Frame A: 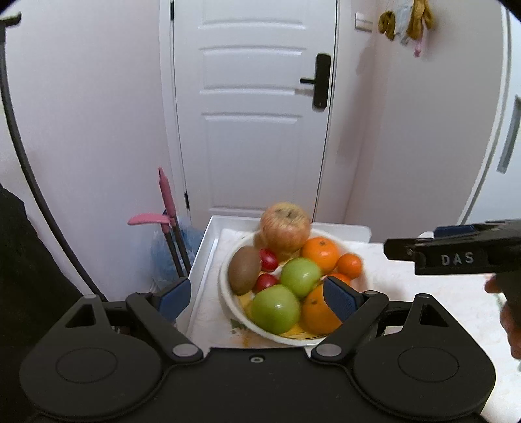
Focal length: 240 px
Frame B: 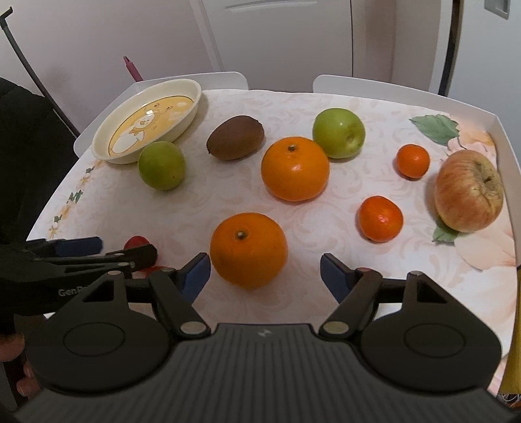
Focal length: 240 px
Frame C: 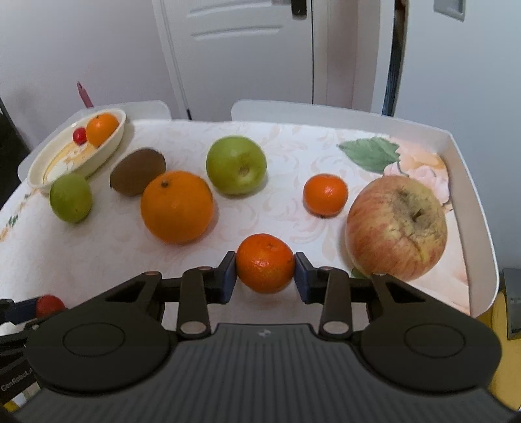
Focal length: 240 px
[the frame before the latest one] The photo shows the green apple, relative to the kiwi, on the right.
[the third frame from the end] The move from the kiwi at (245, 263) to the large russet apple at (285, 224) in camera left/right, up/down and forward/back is 5.0 cm to the right, 4.9 cm up and 1.0 cm forward.
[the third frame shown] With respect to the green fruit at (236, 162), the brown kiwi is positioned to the left in the frame.
